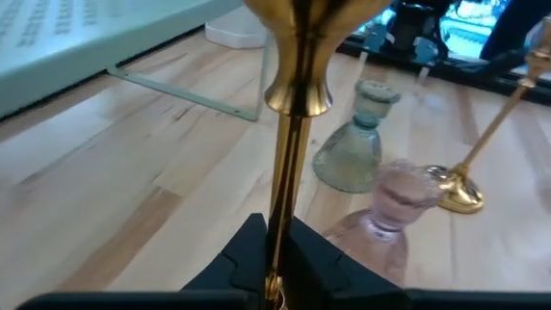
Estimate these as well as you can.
- Left/right offset of the gold candle stick holder at (464,200) with respect to the end effector?
A. left 204 millimeters
B. right 204 millimeters
- B.
- Give the depth of the gold candle stick holder at (464,200) relative to the camera.
A. 503 millimeters
B. 181 millimeters
C. 302 millimeters
D. 109 millimeters
- C.
